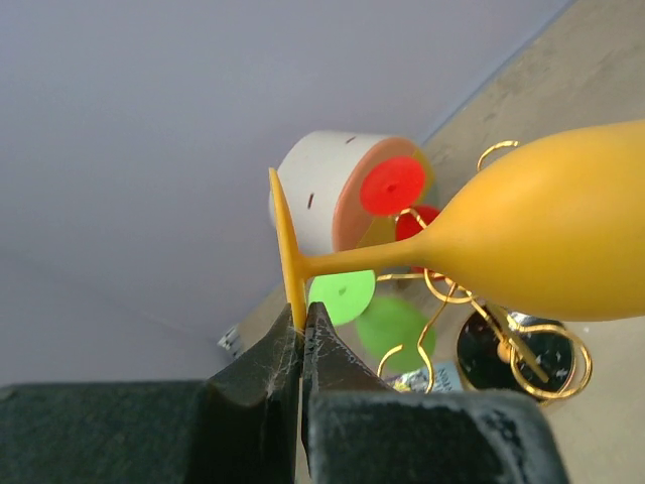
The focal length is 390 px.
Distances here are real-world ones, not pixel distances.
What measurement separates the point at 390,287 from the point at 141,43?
54.2cm

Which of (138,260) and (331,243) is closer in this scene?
(331,243)

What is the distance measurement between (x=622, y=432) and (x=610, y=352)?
0.094m

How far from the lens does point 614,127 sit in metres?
0.137

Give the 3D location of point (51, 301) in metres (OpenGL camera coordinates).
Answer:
(-0.418, -0.086, -0.587)

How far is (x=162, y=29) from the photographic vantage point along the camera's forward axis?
1.801 feet

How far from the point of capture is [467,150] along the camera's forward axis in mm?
780

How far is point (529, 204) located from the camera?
12.8cm

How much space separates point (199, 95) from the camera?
613 millimetres

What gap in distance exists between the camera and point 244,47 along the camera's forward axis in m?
0.607

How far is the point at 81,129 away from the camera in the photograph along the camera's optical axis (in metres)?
0.563

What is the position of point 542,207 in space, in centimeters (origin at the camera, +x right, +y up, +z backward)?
(7.0, 1.2, -12.6)

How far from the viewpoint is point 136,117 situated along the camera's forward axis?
589 millimetres

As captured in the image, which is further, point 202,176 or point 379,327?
point 202,176

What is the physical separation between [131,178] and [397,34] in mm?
529

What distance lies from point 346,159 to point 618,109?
0.481 meters

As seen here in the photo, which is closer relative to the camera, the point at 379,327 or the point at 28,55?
the point at 379,327

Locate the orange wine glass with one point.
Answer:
(544, 242)
